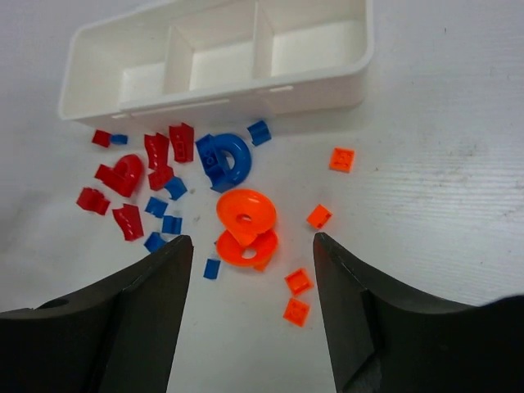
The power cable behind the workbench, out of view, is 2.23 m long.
Would the tool's pointing direction hit within 2 cm of the blue brick located at (259, 130)? No.
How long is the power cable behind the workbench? 2.23 m
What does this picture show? A gripper's two dark fingers reach over a scatter of small red, blue and orange pieces lying near a white divided tray.
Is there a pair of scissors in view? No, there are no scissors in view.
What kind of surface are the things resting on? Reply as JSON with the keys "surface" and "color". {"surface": "smooth flat tabletop", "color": "light grey"}
